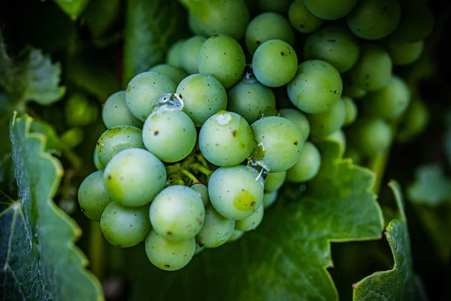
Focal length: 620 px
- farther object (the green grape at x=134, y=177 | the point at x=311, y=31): point at x=311, y=31
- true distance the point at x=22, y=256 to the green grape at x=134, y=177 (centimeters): 4.8
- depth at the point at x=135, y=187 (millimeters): 144
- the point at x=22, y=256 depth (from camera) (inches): 6.6
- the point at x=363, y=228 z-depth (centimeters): 19.1
